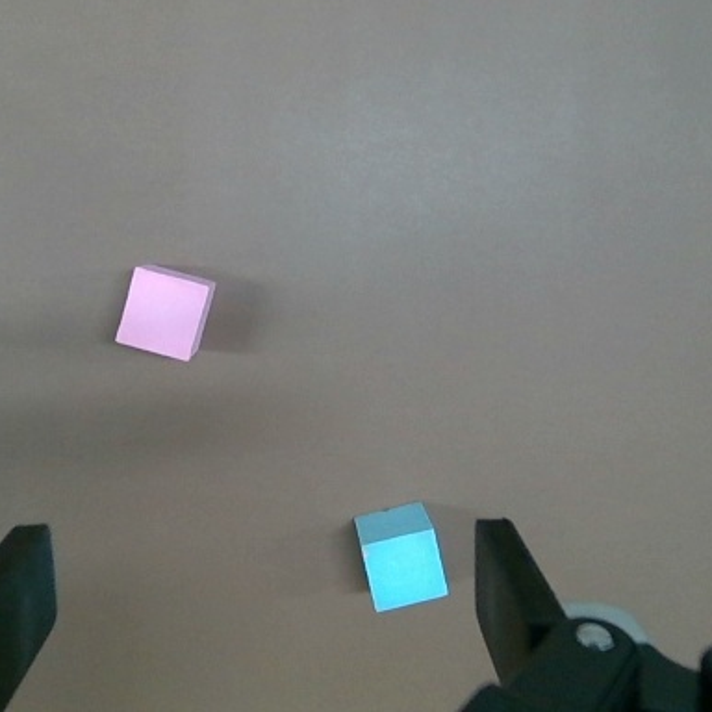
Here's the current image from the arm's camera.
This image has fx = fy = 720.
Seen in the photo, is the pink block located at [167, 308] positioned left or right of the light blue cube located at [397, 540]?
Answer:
left
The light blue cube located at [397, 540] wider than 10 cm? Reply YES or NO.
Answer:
NO
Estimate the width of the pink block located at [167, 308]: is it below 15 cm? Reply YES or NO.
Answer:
YES
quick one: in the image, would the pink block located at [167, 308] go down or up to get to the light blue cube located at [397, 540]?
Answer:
down
